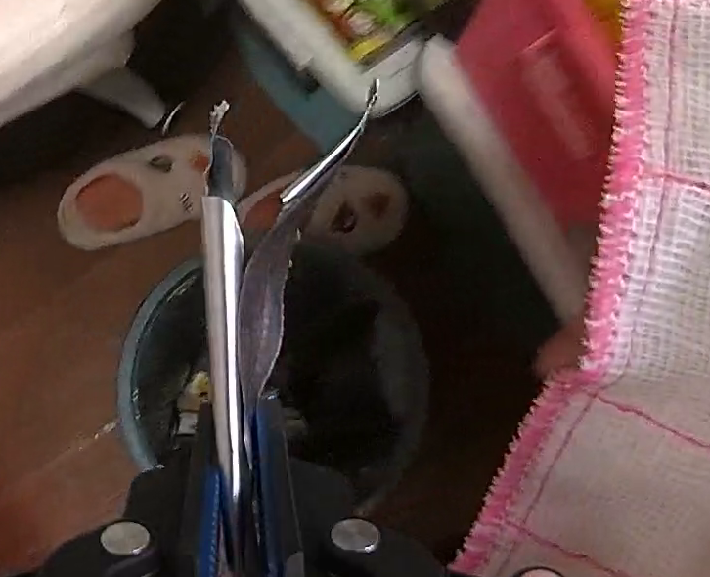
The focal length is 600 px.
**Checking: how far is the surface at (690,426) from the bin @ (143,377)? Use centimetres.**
Roughly 47.3 centimetres in a straight line.

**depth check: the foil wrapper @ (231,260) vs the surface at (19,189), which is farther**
That would be the surface at (19,189).

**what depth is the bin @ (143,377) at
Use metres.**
It's about 0.506 metres away.

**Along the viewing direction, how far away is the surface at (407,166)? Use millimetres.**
Roughly 825 millimetres from the viewpoint.

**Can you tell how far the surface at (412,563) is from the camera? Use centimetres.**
The surface at (412,563) sits about 7.4 centimetres away.

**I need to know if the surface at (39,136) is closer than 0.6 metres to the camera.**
no

